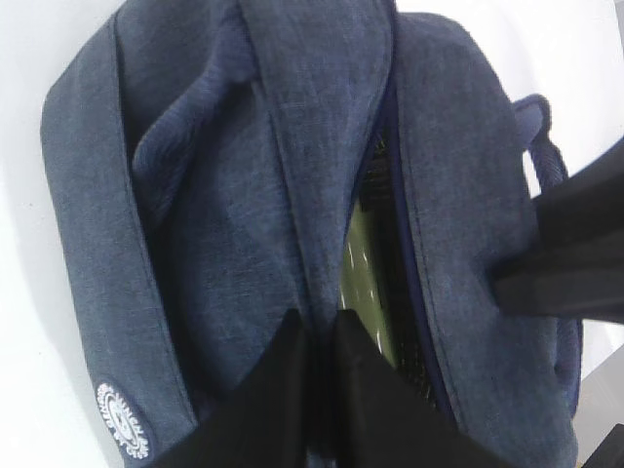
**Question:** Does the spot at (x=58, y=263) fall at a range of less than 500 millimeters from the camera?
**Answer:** Yes.

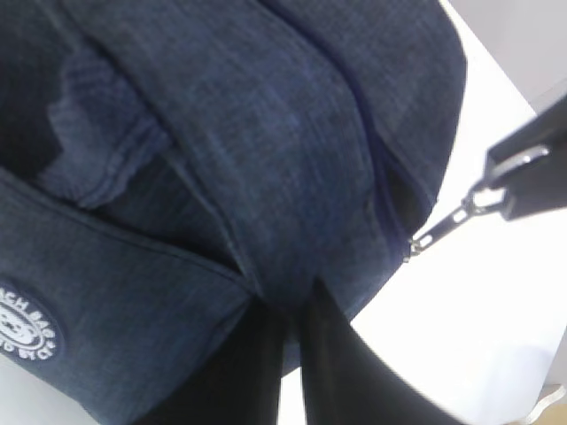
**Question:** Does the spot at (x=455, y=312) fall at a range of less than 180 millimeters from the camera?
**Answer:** No.

